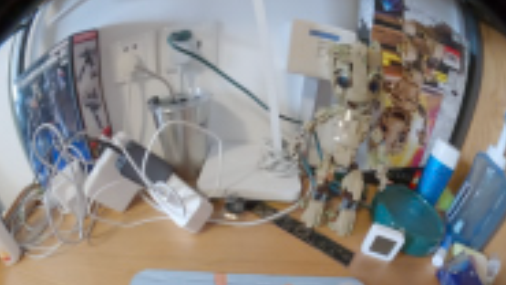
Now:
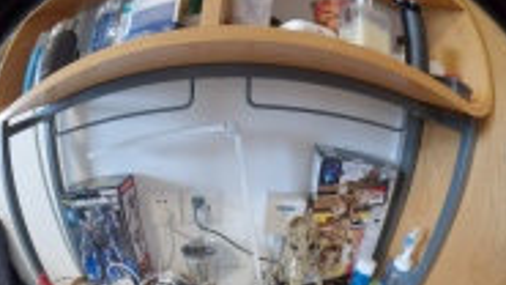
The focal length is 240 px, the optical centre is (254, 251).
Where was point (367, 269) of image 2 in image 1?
[450, 158]
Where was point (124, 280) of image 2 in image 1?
[68, 167]
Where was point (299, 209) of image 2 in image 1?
[346, 38]
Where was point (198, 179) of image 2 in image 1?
[184, 10]
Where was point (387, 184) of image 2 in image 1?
[461, 50]
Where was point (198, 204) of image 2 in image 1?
[181, 38]
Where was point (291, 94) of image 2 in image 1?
out of view
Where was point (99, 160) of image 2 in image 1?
[64, 30]
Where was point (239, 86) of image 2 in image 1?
out of view
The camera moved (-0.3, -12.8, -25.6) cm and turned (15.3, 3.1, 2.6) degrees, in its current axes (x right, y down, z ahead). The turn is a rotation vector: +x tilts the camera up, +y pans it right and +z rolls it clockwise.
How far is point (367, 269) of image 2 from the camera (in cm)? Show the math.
In image 1: (450, 158)
Lens distortion: too large to triangulate
Depth by eye ≈ 54.8 cm
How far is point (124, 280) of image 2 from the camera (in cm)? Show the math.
In image 1: (68, 167)
Lens distortion: too large to triangulate
Depth by eye ≈ 56.6 cm
